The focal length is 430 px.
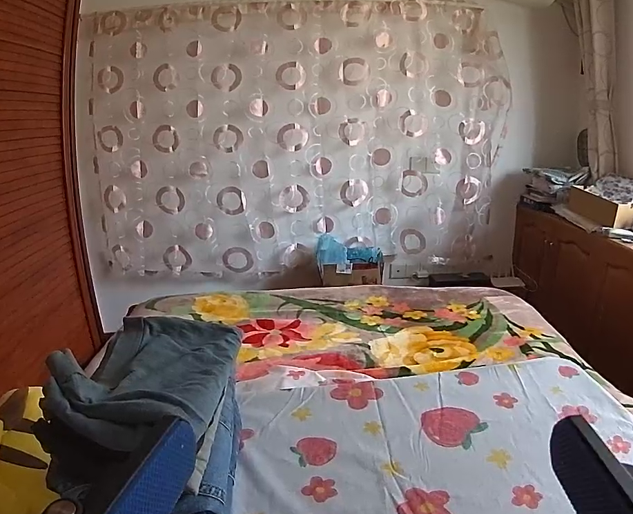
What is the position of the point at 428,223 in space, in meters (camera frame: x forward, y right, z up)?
(2.289, 0.607, 0.191)

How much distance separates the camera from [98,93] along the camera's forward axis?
1983mm

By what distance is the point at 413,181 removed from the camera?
2231 mm

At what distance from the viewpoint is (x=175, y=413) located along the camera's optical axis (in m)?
0.298

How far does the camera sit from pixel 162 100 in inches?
79.98

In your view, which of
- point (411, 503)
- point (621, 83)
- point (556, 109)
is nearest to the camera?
point (411, 503)

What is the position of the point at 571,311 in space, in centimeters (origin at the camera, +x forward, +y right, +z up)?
(183.8, 125.4, -24.8)

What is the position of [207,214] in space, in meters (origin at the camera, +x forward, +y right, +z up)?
(2.216, -0.579, 0.232)

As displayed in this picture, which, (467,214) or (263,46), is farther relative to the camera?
(467,214)

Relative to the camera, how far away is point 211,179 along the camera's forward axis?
7.108 ft

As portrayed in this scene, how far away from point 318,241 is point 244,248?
0.401 metres

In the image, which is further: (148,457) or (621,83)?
(621,83)

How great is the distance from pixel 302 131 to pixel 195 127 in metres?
0.554

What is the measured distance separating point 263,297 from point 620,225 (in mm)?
1604

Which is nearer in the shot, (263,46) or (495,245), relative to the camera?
(263,46)

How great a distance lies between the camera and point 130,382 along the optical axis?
1.184ft

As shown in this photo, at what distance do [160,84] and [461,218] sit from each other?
1785 millimetres

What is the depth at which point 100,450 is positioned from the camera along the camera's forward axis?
0.909 ft

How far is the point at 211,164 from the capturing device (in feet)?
7.046

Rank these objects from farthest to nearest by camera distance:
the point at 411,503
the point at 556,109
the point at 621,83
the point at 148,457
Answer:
the point at 556,109, the point at 621,83, the point at 411,503, the point at 148,457

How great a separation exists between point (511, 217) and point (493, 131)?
0.526m

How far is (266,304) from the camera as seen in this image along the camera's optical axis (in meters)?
1.544

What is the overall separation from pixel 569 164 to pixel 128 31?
2.637m
